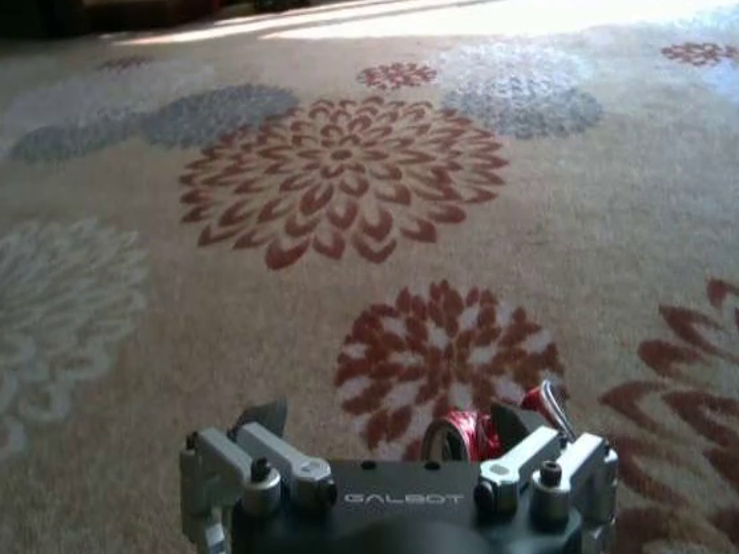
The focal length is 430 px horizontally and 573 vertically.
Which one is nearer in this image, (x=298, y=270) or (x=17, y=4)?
(x=298, y=270)

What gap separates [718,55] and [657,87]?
11.78 inches

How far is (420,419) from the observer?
36.2 centimetres

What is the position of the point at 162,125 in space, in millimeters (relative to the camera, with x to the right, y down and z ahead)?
(-464, -255, 958)

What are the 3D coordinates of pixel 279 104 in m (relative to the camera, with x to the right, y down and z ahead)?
(-0.212, -0.304, 1.006)

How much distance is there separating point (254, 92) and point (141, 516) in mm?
924

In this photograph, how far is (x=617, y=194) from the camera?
60.1cm

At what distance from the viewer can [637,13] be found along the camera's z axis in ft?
4.821

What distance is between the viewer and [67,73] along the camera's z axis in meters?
1.400

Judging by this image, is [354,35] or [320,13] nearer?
[354,35]

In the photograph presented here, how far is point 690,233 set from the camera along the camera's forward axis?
52.2 cm

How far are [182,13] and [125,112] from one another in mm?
1229

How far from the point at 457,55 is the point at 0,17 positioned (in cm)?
215.1

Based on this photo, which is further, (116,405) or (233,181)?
(233,181)

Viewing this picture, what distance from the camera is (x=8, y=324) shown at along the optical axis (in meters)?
0.487

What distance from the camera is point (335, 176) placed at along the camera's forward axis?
2.323 feet

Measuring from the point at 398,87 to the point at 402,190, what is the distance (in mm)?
464

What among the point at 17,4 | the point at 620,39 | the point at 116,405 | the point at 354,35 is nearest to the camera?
the point at 116,405

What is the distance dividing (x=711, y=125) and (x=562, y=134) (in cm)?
25.1

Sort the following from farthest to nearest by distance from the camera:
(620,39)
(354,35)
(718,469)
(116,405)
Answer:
(354,35)
(620,39)
(116,405)
(718,469)

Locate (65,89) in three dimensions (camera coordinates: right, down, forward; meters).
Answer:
(-0.902, -0.417, 1.263)

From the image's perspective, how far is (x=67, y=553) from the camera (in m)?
0.302

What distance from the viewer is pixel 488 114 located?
0.861 meters
